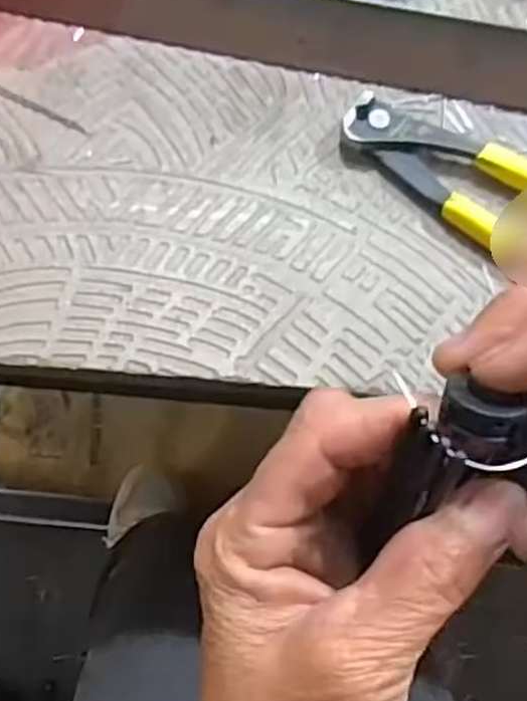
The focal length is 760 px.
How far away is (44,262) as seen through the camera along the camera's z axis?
337 millimetres

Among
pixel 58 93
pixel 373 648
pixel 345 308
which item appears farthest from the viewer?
pixel 58 93

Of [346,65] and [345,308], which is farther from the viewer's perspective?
[346,65]

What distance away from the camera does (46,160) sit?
0.358m

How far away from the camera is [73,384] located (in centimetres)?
32.4

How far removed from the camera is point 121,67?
1.250ft

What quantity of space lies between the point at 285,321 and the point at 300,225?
1.93 inches

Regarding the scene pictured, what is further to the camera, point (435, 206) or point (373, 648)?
point (435, 206)

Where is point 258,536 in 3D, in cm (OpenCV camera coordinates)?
(-0.1, 4.5, 18.0)

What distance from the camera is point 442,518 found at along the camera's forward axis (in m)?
0.173

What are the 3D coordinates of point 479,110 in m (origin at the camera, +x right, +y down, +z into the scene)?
(0.107, -0.118, 0.380)

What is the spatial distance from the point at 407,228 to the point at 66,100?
6.85 inches

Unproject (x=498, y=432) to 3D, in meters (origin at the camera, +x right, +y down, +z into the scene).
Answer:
(0.049, 0.017, 0.158)

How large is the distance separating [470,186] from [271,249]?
9.7 cm

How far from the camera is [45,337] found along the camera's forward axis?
12.69 inches

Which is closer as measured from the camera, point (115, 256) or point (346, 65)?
point (115, 256)

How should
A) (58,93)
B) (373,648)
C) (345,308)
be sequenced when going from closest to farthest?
(373,648)
(345,308)
(58,93)

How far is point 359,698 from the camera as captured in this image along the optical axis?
0.158 meters

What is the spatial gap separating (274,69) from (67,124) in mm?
105

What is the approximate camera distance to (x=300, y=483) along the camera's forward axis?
179 mm

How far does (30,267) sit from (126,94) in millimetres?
102

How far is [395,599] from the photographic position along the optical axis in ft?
0.543

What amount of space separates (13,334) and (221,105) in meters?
0.149
